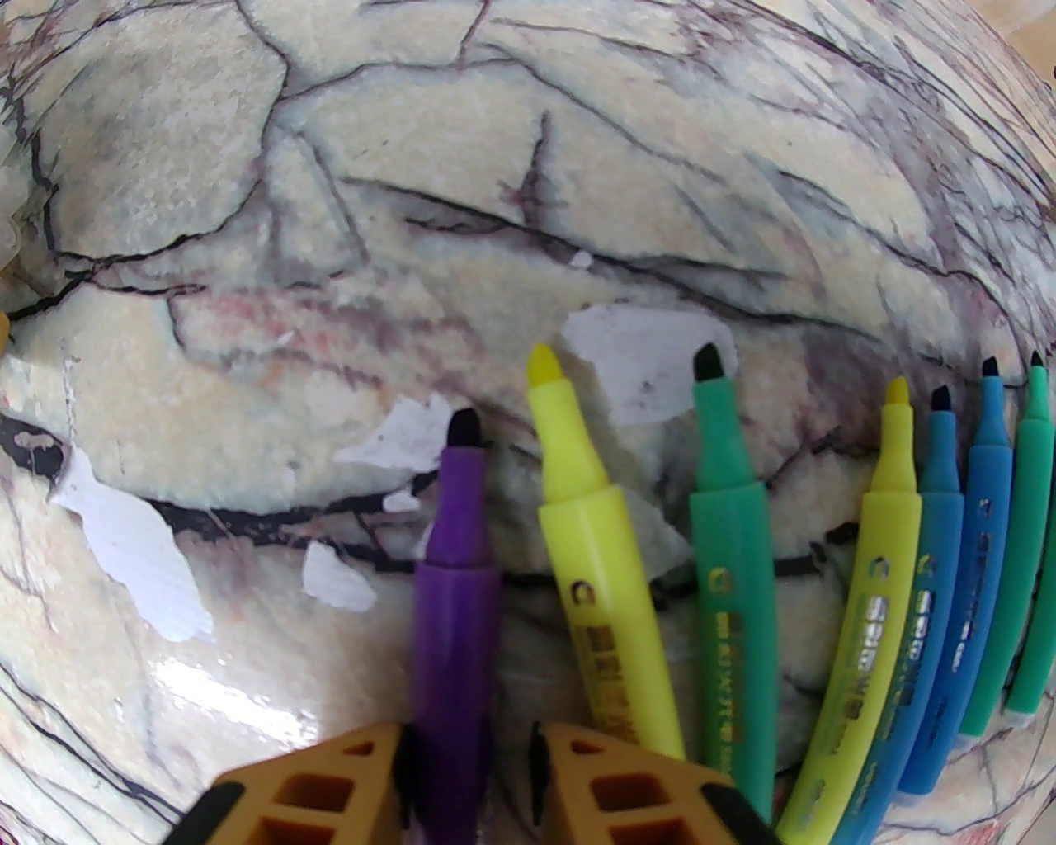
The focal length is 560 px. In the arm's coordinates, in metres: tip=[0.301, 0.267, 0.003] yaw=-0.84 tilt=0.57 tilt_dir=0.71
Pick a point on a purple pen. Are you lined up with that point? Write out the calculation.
Purple pen: at (459, 578)
Where the gripper would land: (488, 703)
Error right in the picture ≈ -0.005 m
Error up in the picture ≈ 0.025 m
Picture right, in the arm's axes = (cos(yaw), sin(yaw)) = (cos(-0.84), sin(-0.84)) = (0.667, -0.745)
Picture up, in the arm's axes = (-sin(yaw), cos(yaw)) = (0.745, 0.667)
Move = error right × picture right + error up × picture up = -0.005 × (0.667, -0.745) + 0.025 × (0.745, 0.667) = (0.015, 0.020) m
Goal = tip + move = (0.301, 0.267) + (0.015, 0.020) = (0.316, 0.287) m
Length of the move = √(0.015² + 0.020²) = 0.025 m
Lined up (within 0.02 m)? 0.025 ≥ 0.02, so no
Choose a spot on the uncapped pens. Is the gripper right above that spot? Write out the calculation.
Uncapped pens: at (730, 536)
Where the gripper would land: (488, 703)
Error right in the picture ≈ 0.042 m
Error up in the picture ≈ 0.029 m
Picture right, in the arm's axes = (cos(yaw), sin(yaw)) = (cos(-0.84), sin(-0.84)) = (0.667, -0.745)
Picture up, in the arm's axes = (-sin(yaw), cos(yaw)) = (0.745, 0.667)
Move = error right × picture right + error up × picture up = 0.042 × (0.667, -0.745) + 0.029 × (0.745, 0.667) = (0.050, -0.012) m
Goal = tip + move = (0.301, 0.267) + (0.050, -0.012) = (0.351, 0.255) m
Length of the move = √(0.050² + (-0.012)²) = 0.051 m
Lined up (within 0.02 m)? 0.051 ≥ 0.02, so no
